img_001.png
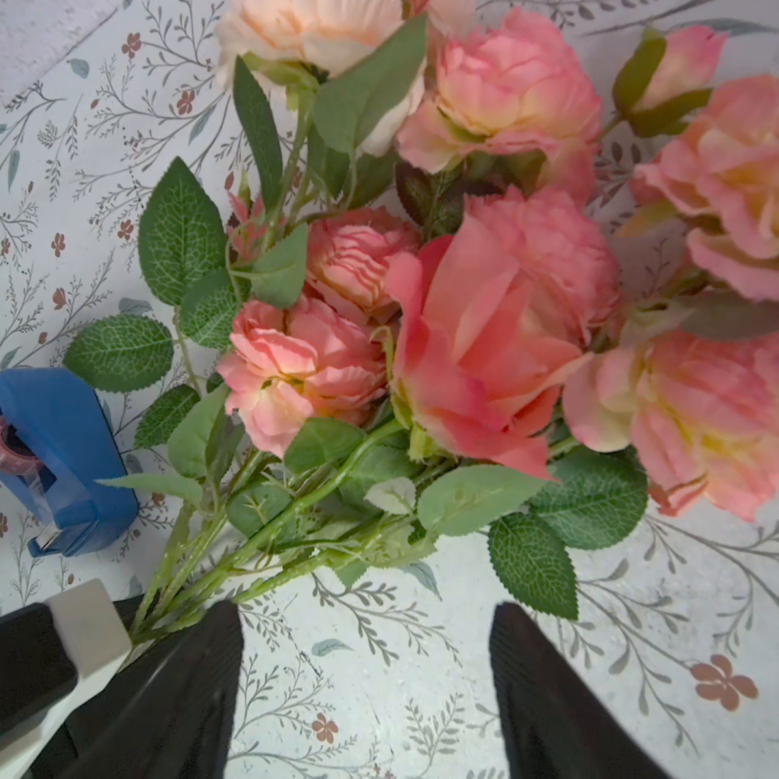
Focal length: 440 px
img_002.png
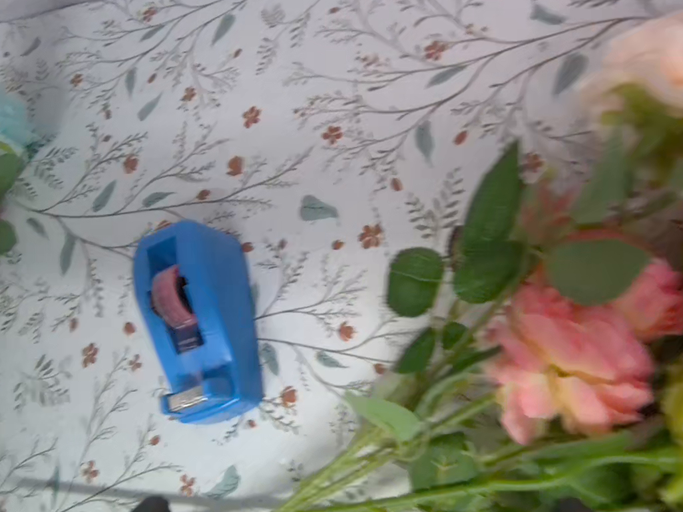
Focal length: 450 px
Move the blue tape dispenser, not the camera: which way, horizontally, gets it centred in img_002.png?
right
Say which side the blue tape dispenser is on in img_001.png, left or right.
left
